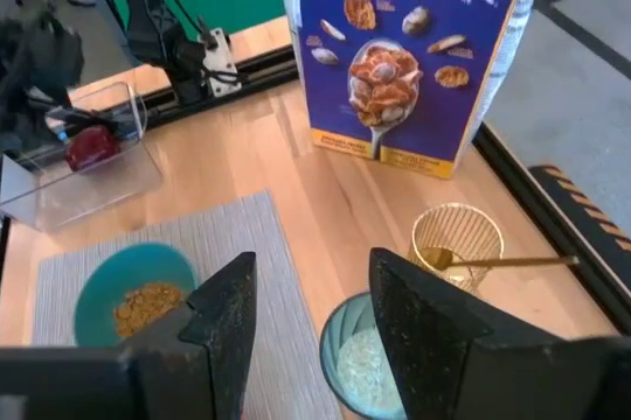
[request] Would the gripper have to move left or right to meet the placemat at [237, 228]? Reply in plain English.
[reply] For the placemat at [237, 228], it's left.
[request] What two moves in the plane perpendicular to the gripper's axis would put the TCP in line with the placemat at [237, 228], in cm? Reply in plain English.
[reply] Move 5.8 cm to the left and 15.6 cm down.
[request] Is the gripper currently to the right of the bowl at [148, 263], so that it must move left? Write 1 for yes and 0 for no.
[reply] 1
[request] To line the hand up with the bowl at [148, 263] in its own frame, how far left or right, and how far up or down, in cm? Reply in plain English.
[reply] In the gripper's own frame, pointing the fingers straight at the bowl at [148, 263] calls for a shift of 16.5 cm to the left and 17.6 cm down.
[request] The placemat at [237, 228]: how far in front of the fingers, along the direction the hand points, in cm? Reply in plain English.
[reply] The placemat at [237, 228]: 39.2 cm.
